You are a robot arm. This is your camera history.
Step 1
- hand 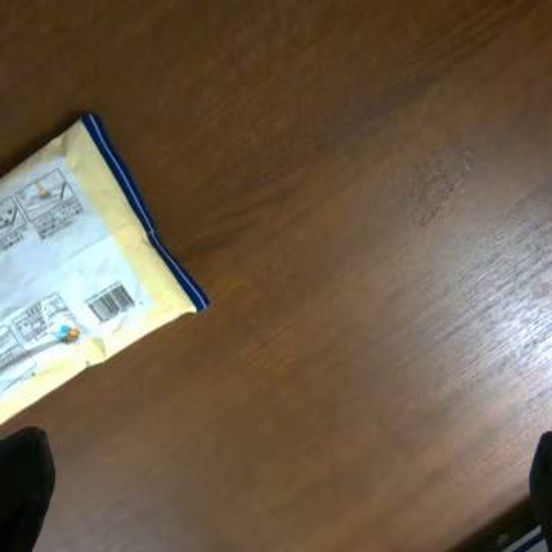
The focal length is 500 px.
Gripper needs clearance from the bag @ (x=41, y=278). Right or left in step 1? Right
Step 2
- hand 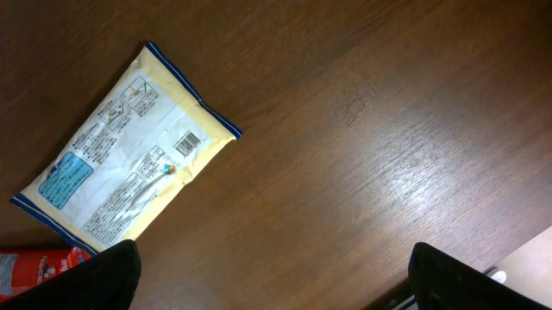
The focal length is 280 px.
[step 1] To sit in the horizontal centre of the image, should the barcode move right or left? Right
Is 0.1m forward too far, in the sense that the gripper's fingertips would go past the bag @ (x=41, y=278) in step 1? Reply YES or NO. NO
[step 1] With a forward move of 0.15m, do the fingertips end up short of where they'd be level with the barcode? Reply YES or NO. YES
